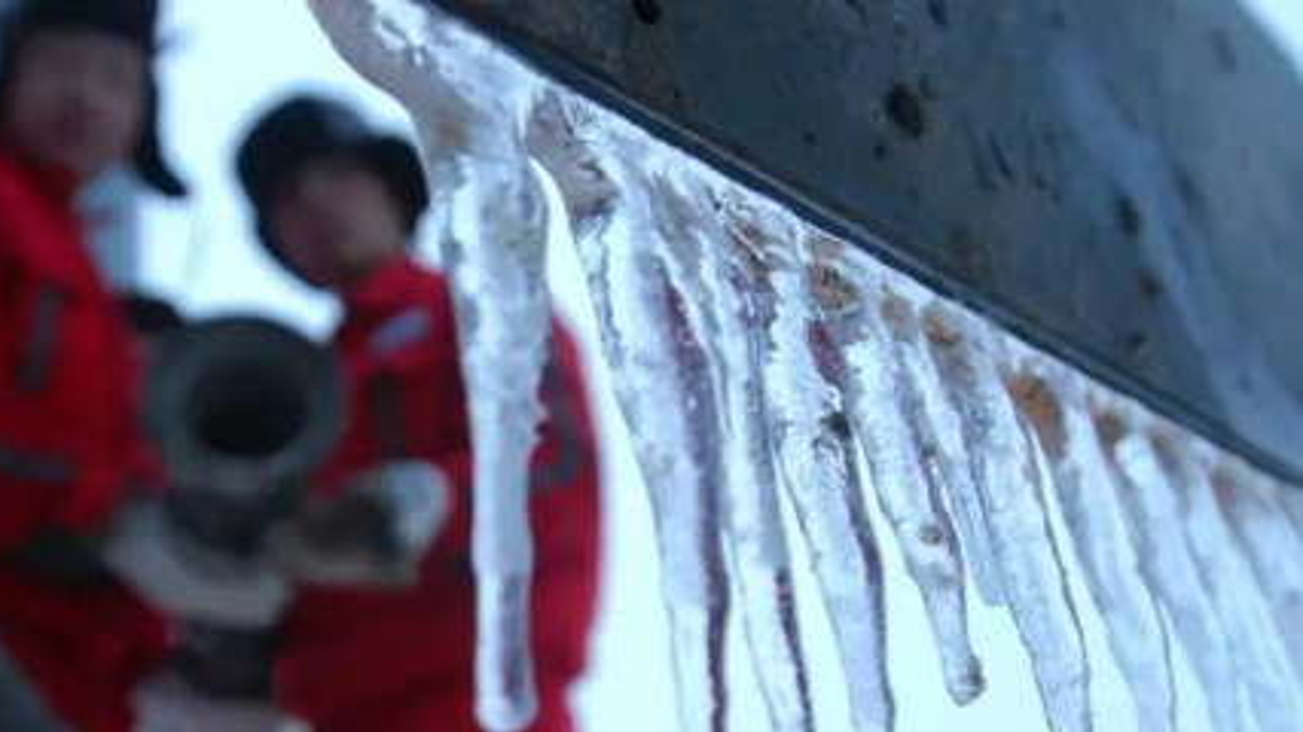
- Between the surface at [816, 86] and the surface at [108, 56], which is further from where the shot was taken?
- The surface at [108, 56].
- Judging by depth only, is the worker in red coverall at pixel [422, 416] nearer to the viewer than the surface at [810, 263]?
- No.
- Of the surface at [1298, 132] and the black helmet at pixel [321, 141], which one is farther from the camera?
- The black helmet at pixel [321, 141].
- Compute the norm of the vector from the worker in red coverall at pixel [422, 416] to the black helmet at pixel [321, 141]. Report lengths in cm. No need to be exact.
- Around 44 centimeters.
